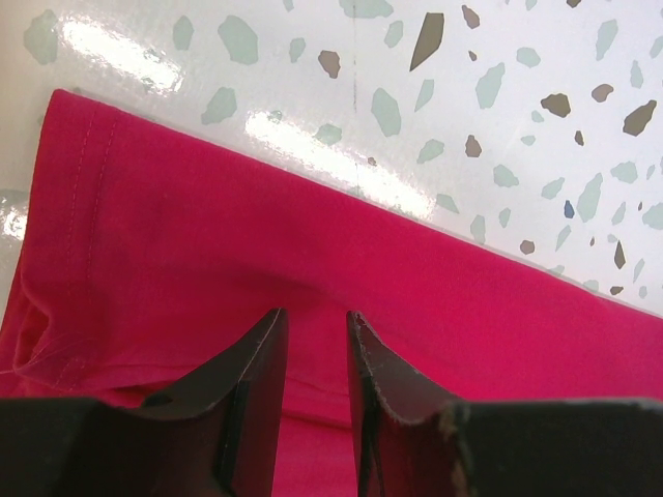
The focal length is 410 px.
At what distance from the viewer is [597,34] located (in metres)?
0.197

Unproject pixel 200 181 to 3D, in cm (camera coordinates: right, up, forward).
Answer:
(-5.3, 2.7, 15.4)

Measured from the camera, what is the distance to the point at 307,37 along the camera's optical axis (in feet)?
0.519

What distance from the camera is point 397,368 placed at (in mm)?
91

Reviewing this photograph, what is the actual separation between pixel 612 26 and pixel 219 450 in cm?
25.2

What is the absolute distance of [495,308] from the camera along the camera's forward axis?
216mm

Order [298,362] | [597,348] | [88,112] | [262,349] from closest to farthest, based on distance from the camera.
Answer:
1. [262,349]
2. [88,112]
3. [298,362]
4. [597,348]

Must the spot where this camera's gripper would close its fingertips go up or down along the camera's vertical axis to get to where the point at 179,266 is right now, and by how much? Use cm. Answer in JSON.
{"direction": "up", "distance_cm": 1.9}

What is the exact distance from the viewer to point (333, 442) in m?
0.205

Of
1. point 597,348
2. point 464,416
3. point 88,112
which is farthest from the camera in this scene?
point 597,348

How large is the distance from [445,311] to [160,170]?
146mm

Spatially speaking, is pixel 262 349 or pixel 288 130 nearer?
pixel 262 349

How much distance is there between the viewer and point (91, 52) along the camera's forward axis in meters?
0.138

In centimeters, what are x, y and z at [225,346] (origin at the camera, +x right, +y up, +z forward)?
(-4.8, -4.0, 17.2)

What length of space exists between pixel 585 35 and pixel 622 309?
0.517 feet

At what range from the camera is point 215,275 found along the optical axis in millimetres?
164

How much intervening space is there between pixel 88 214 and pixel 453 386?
0.626 ft

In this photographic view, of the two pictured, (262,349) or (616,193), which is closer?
(262,349)

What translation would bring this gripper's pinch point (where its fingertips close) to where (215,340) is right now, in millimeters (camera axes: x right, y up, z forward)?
(-44, -13, 22)

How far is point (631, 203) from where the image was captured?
0.232 meters

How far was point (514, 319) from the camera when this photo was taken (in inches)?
8.70

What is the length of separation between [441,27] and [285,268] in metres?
0.124

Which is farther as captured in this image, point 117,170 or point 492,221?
point 492,221

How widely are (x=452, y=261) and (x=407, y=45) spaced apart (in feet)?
0.331

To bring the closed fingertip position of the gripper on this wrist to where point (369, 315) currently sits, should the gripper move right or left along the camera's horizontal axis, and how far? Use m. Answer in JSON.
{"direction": "right", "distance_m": 0.023}

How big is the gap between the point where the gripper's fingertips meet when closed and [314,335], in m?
0.043

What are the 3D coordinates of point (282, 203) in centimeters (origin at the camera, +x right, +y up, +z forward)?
(-2.3, 2.0, 16.6)
